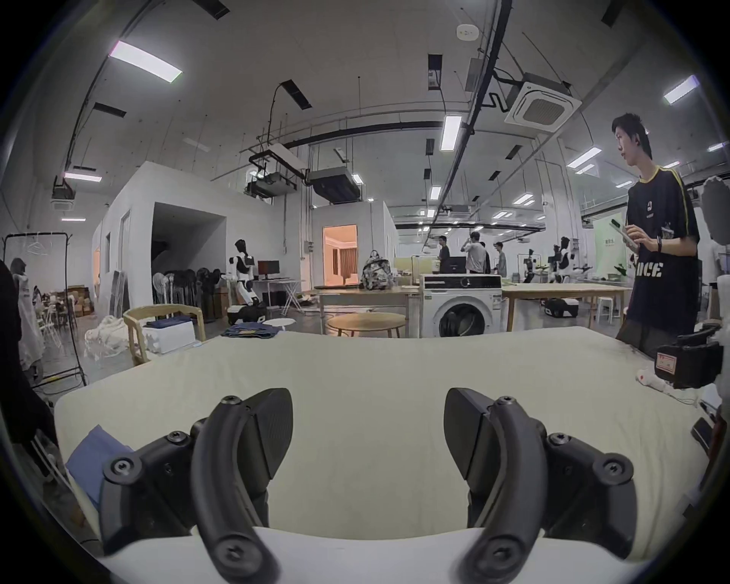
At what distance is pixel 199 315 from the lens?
1.237 meters

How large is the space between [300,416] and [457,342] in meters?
0.732

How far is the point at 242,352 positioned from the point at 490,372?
0.897 m

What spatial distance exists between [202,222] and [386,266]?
5098 mm

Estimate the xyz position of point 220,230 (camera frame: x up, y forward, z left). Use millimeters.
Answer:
(1463, 4223, 3391)

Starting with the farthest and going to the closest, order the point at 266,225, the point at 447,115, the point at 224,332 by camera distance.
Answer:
the point at 266,225, the point at 447,115, the point at 224,332

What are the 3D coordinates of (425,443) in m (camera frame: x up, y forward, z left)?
(-0.284, 0.334, -0.113)

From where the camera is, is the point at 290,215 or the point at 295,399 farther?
the point at 290,215

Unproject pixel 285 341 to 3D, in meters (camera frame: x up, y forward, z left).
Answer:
(-0.224, 0.939, 0.366)

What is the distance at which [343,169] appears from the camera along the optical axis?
481.1 centimetres

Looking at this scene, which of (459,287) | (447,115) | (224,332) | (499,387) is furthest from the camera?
(447,115)

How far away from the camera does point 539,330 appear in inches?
35.06

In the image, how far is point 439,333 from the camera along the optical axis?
4.905ft

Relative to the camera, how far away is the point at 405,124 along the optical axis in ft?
10.600

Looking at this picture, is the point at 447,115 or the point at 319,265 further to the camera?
the point at 319,265

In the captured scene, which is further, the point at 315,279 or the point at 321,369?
the point at 315,279

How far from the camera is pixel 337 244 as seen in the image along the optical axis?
23.134ft

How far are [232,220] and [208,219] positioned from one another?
24.11 inches

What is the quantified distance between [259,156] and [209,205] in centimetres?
151.4

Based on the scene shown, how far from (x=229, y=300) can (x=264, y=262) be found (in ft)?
4.390

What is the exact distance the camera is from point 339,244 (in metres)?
6.974

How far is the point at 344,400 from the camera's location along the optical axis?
1.624 feet

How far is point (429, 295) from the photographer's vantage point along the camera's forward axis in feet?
4.769
